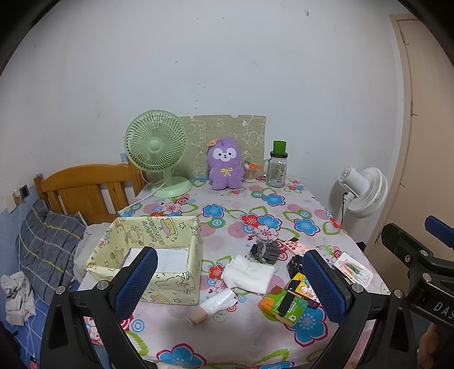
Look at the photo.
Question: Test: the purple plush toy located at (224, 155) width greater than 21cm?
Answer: No

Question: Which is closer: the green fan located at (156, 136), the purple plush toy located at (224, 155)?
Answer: green fan

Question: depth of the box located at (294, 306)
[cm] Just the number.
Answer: 23.5

